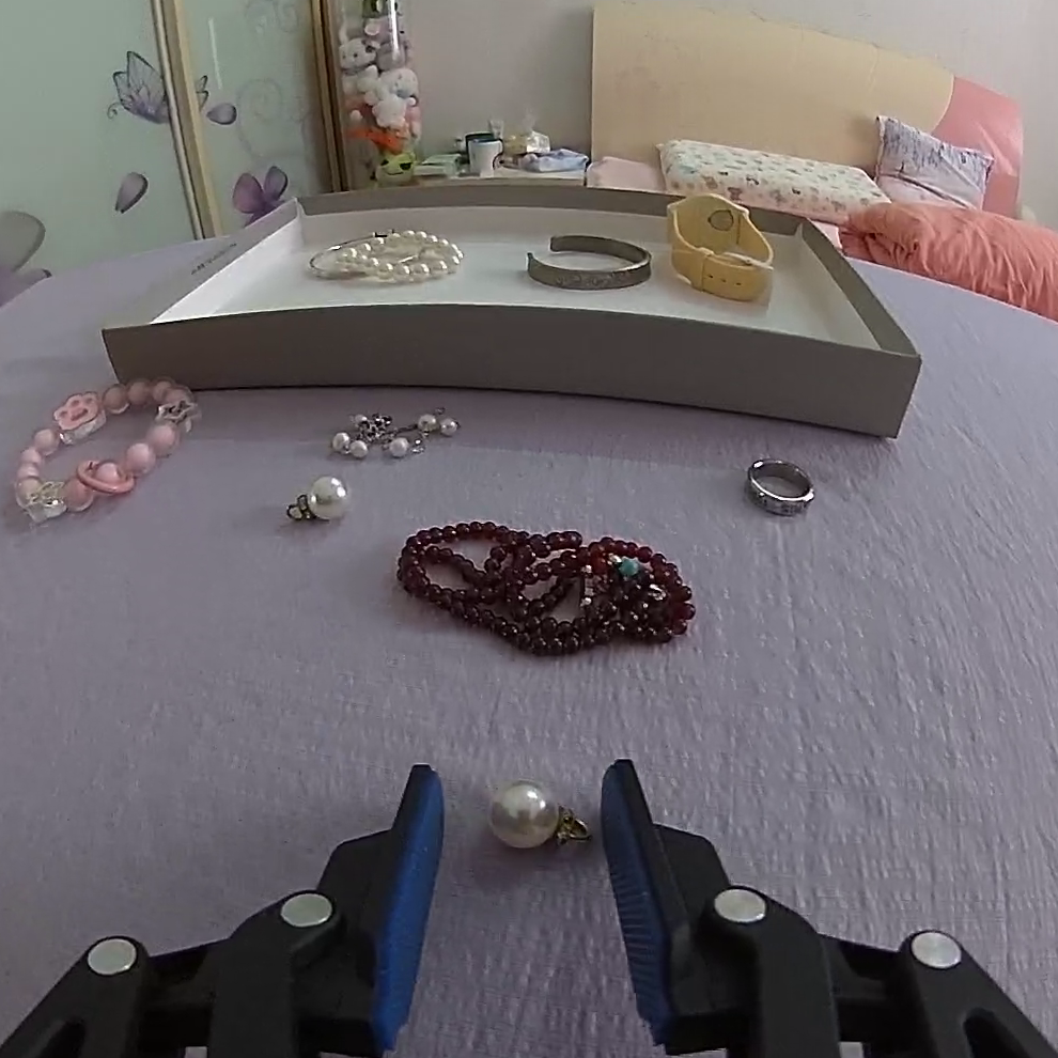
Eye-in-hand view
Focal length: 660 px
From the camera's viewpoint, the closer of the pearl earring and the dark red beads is the pearl earring.
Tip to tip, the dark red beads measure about 2.9 inches.
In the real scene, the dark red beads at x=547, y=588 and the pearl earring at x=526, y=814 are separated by 2.5 inches, point to point.
